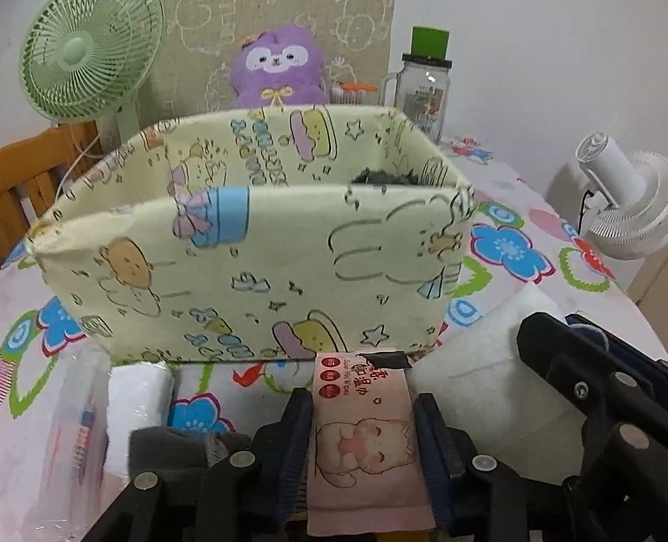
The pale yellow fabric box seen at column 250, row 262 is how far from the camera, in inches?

I'd estimate 4.7 in.

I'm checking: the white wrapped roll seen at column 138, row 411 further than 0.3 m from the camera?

no

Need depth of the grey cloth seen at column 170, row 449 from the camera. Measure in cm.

9.5 cm.

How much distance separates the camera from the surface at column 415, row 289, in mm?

It's about 135 mm away.

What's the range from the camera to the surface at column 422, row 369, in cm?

The camera is 12.8 cm from the surface at column 422, row 369.

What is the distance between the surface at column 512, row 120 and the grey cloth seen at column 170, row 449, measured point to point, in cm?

It comes to 74.6 cm.

